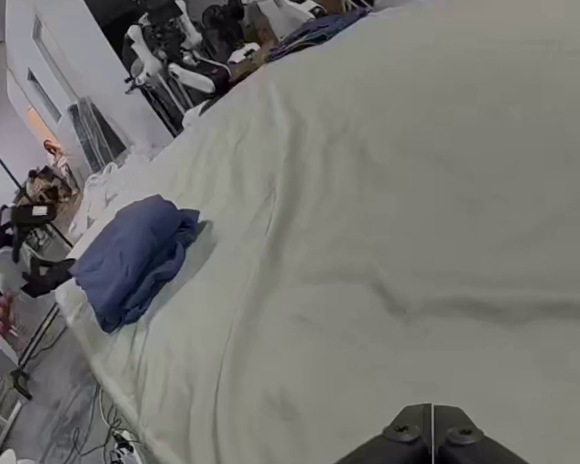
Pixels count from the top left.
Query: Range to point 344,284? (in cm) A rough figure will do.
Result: Its depth is about 27 centimeters.
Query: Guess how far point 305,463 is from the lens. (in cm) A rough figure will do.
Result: Depth: 19 centimeters.
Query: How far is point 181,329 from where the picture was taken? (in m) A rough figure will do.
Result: It's roughly 0.36 meters from the lens.
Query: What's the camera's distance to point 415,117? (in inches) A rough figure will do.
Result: Somewhere near 15 inches.
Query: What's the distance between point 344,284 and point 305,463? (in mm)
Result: 122 millimeters or so.
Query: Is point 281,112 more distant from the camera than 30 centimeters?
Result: yep
